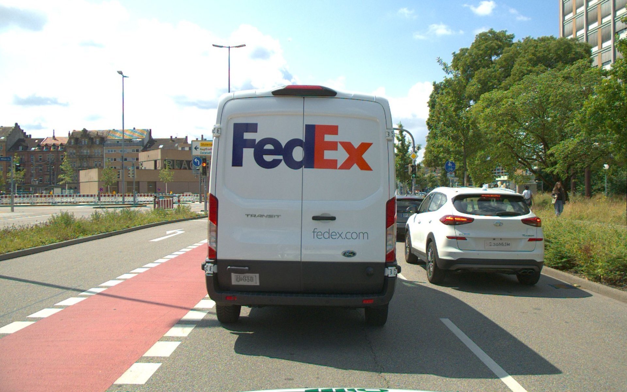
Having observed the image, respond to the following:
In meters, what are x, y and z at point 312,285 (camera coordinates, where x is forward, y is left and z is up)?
(5.19, 0.06, -0.87)

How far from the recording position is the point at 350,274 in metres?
5.17

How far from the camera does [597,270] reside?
9.08 m

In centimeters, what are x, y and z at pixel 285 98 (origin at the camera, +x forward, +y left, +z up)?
(536, 34, 91)

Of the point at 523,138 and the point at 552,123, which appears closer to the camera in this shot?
the point at 523,138

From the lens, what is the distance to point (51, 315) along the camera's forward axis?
6.43 metres

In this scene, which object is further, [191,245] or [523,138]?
[523,138]

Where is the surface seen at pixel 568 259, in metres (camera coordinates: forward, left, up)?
(10.47, -4.96, -1.27)

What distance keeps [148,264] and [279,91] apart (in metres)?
6.90

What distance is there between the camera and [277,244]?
519 centimetres

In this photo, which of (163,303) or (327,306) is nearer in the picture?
(327,306)

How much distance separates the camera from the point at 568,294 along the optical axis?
8363mm

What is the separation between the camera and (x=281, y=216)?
5.20 metres

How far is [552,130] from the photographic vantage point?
3347 centimetres

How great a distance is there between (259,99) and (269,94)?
124 mm

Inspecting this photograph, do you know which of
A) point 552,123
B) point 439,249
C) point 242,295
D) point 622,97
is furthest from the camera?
point 552,123

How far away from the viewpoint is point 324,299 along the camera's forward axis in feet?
16.5

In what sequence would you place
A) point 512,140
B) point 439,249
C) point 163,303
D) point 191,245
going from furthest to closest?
1. point 512,140
2. point 191,245
3. point 439,249
4. point 163,303

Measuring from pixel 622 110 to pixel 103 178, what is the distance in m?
63.2

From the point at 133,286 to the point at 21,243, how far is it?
5623 millimetres

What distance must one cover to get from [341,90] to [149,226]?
664 inches

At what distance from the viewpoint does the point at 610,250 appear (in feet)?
29.5

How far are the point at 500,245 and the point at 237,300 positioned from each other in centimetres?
498
